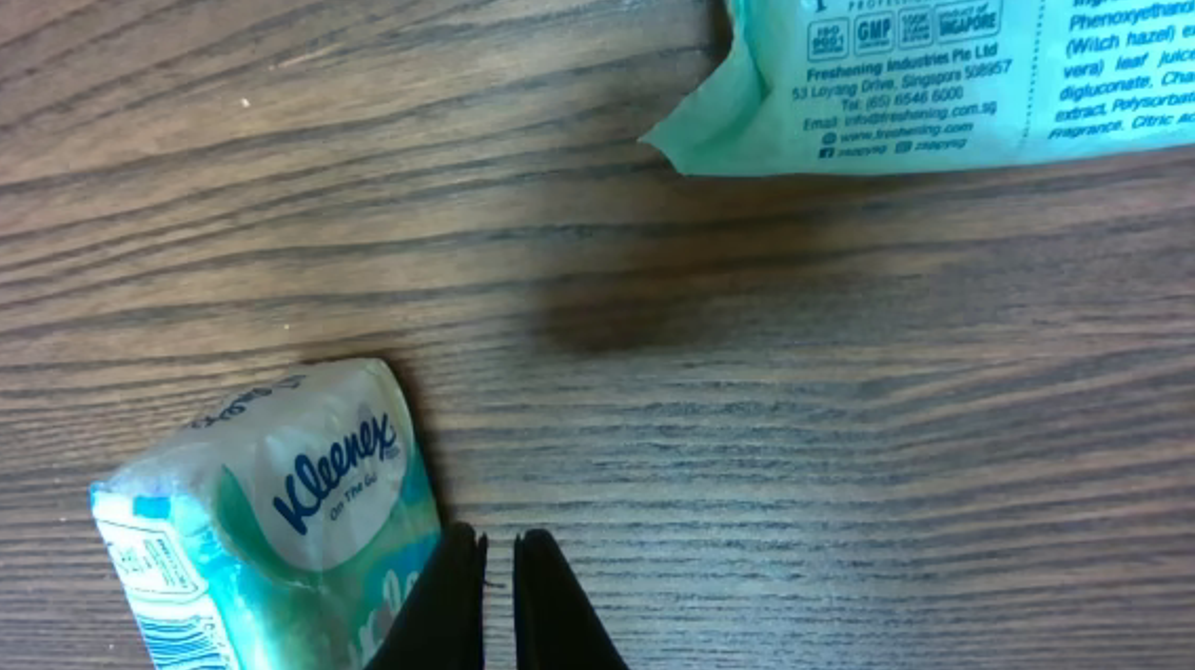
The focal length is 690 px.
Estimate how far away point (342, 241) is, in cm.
13.0
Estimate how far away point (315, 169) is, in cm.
12.8
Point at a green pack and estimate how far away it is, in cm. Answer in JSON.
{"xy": [943, 53], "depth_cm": 7.7}
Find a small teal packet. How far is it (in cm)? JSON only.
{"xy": [268, 523], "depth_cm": 9.5}
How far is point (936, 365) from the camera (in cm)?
11.1
